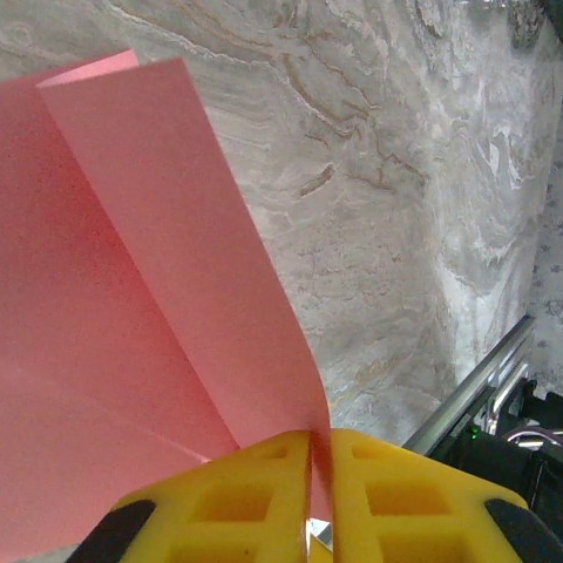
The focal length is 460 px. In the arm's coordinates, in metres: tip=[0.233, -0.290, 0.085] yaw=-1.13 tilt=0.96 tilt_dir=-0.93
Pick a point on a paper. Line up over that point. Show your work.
Paper: at (116, 339)
Where the gripper would land: (131, 368)
Offset right in the image ≈ -0.002 m
Offset up in the image ≈ 0.009 m
Image right, in the arm's axes = (cos(yaw), sin(yaw)) = (cos(-1.13), sin(-1.13)) = (0.427, -0.904)
Image up, in the arm's axes = (-sin(yaw), cos(yaw)) = (0.904, 0.427)
Move = offset right × image right + offset up × image up = -0.002 × (0.427, -0.904) + 0.009 × (0.904, 0.427) = (0.007, 0.006) m
New position = tip + move = (0.233, -0.290) + (0.007, 0.006) = (0.240, -0.284) m
Length of the move = √(0.007² + 0.006²) = 0.009 m
Lined up already (within 0.02 m)? 0.009 < 0.02, so yes
